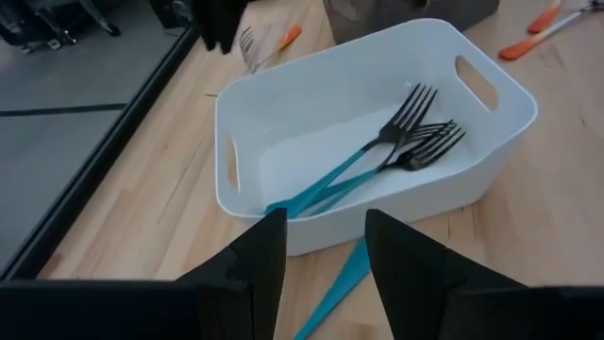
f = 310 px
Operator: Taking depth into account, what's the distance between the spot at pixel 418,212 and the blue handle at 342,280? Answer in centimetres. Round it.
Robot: 7
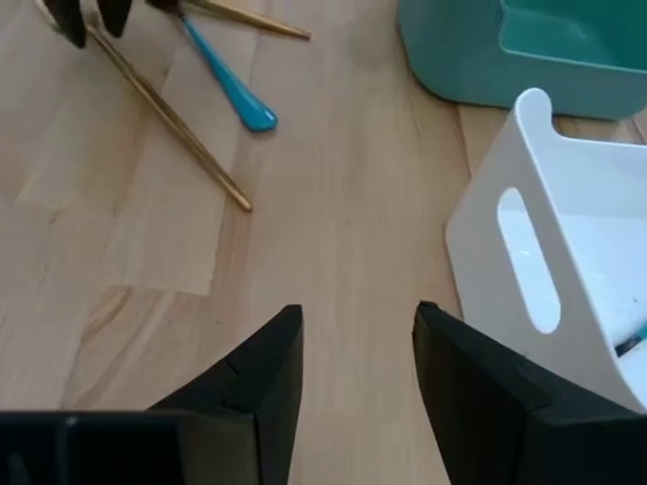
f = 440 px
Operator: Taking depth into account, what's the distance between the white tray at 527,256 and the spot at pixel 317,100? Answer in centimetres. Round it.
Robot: 15
